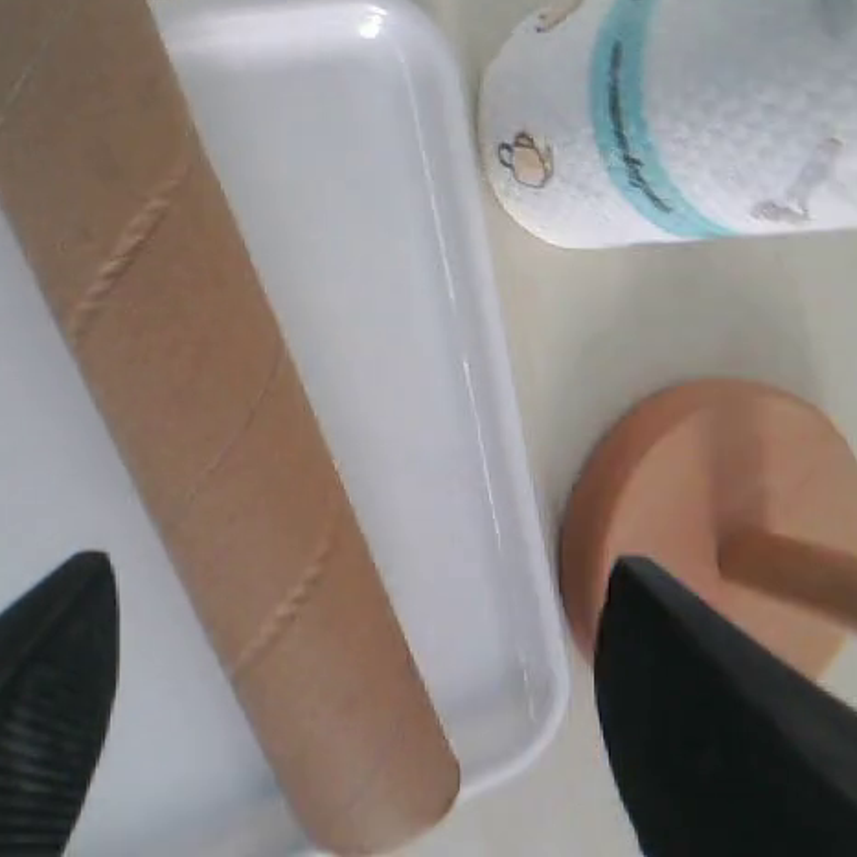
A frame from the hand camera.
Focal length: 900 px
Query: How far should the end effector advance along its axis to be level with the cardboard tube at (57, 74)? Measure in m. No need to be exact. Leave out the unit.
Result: 0.11
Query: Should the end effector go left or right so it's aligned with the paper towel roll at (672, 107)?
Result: right
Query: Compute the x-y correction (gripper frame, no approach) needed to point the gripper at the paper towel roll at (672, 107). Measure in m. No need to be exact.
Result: 0.07 to the right and 0.06 up
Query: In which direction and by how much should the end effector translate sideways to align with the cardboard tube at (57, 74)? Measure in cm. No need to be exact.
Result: 7 to the left
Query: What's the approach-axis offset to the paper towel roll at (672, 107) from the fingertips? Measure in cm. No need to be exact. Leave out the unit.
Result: 12
